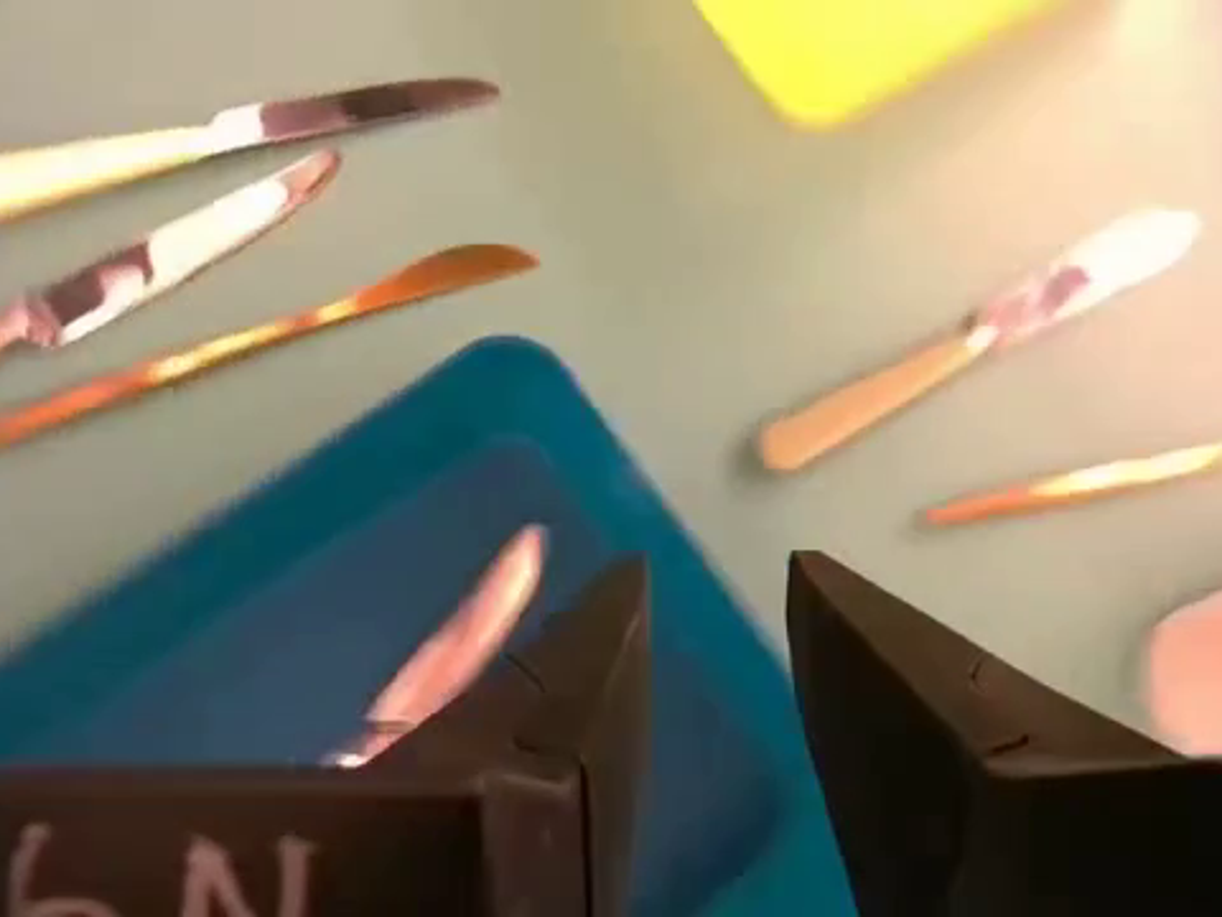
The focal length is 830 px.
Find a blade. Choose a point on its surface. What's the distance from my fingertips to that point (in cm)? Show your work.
Where the fingertips would meet: pixel (738, 594), depth ≈ 10.9 cm
Blade: pixel (189, 243), depth ≈ 28.3 cm
Ahead = object depth - fingertip depth = 28.3 - 10.9 = 17.4 cm
Right of the fingertips ≈ -17.1 cm
Down from the fingertips ≈ -9.0 cm
Straight-line distance = sqrt(ahead^2 + right^2 + down^2) = sqrt(17.4^2 + (-17.1)^2 + (-9.0)^2) = 26.0 cm
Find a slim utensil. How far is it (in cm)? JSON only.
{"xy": [1139, 245], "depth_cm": 34.6}
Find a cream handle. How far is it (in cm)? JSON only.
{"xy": [818, 429], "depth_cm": 30.1}
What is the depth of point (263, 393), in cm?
27.8
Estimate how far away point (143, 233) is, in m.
0.282
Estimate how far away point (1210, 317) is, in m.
0.345
